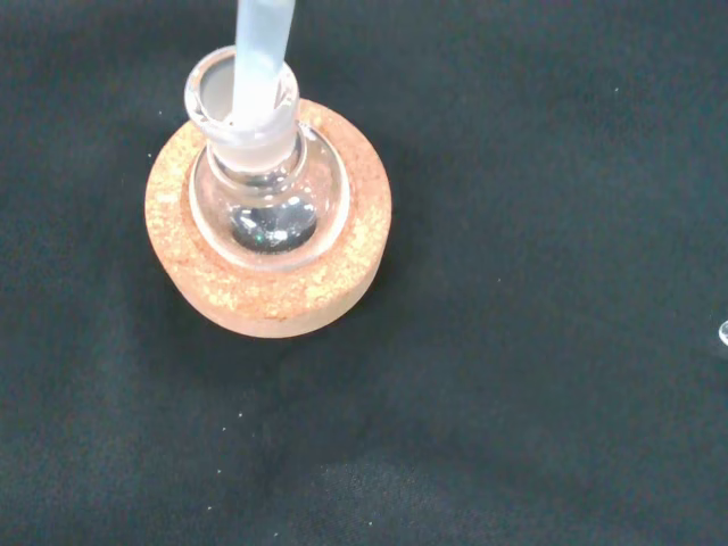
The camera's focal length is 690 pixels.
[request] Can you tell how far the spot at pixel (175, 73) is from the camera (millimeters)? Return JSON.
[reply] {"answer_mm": 269}
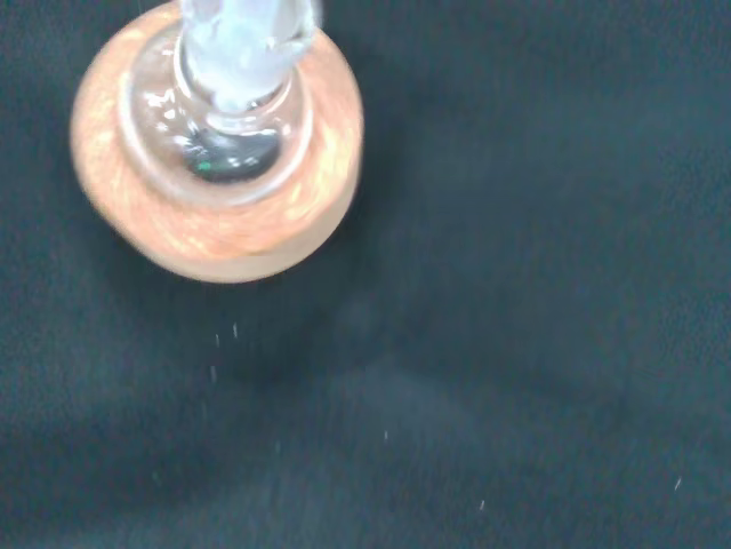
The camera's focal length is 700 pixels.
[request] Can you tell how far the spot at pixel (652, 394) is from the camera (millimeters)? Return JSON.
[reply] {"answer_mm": 208}
